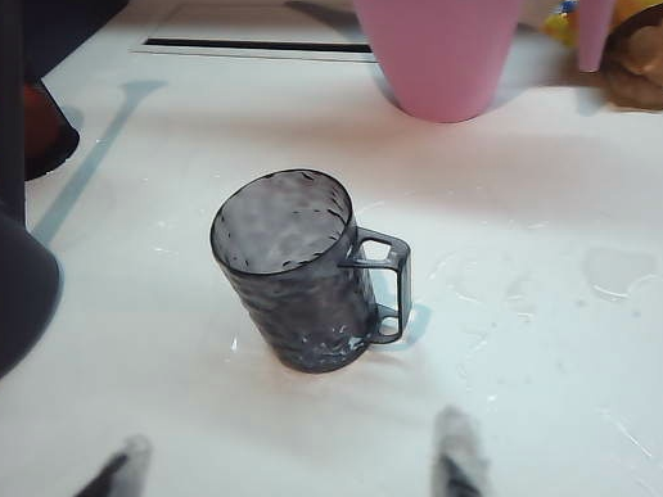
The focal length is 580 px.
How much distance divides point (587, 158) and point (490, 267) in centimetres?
12.1

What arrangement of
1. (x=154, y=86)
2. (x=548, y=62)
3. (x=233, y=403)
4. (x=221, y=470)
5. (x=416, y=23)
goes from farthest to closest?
1. (x=154, y=86)
2. (x=548, y=62)
3. (x=416, y=23)
4. (x=233, y=403)
5. (x=221, y=470)

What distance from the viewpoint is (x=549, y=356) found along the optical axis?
0.32 m

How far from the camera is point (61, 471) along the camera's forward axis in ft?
1.13

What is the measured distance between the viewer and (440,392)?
324mm

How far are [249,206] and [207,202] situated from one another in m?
0.16

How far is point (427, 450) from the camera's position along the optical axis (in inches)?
11.98

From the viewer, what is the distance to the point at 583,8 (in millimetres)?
373

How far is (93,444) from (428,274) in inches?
9.02

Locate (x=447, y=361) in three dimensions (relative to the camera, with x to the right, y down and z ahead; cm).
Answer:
(6.7, 6.5, 33.6)

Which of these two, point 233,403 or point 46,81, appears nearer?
point 233,403

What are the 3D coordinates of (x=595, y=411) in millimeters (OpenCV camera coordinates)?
(134, 83, 298)

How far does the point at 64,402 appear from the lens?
14.89 inches

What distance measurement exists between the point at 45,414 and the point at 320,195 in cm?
22.6

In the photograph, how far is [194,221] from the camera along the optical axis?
0.47m

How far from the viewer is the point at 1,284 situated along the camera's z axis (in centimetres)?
38.6

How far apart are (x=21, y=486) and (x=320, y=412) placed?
18.0 cm

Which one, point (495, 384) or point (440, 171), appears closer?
point (495, 384)

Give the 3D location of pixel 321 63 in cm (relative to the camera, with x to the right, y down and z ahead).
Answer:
(-1.0, -18.6, 58.5)

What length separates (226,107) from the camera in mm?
569

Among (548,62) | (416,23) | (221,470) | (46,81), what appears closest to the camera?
(221,470)

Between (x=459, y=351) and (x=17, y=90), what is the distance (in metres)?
0.37

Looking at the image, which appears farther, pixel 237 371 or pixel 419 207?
pixel 419 207
